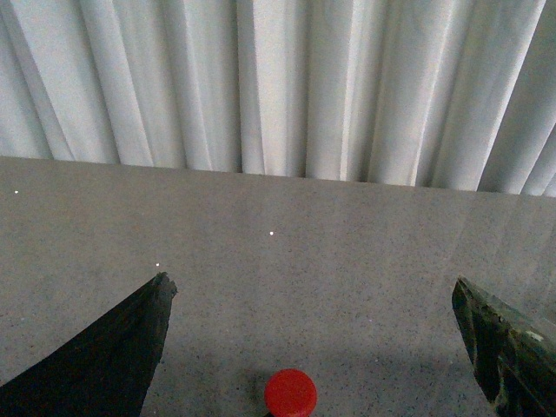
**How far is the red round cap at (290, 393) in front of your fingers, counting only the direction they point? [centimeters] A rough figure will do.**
About 7cm.

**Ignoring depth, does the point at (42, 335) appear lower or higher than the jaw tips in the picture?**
Lower.

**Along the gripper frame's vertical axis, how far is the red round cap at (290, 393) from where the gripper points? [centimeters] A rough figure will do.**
16cm down.

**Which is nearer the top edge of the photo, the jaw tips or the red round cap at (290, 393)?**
The jaw tips.

